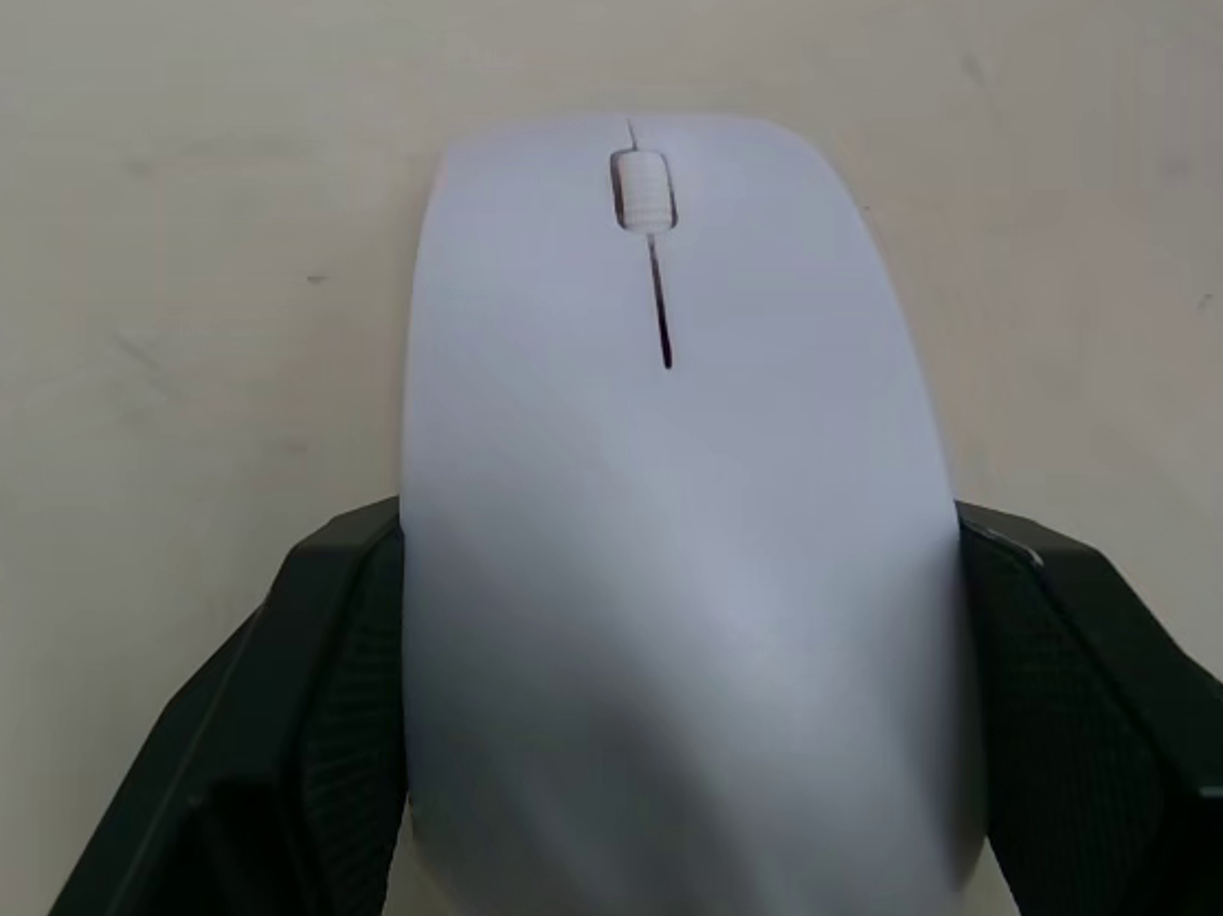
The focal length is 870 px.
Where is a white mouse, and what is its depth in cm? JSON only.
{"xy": [692, 715], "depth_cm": 7.3}
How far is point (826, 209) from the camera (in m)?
0.113
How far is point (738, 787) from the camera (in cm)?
7.1
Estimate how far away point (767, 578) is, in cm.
7.8
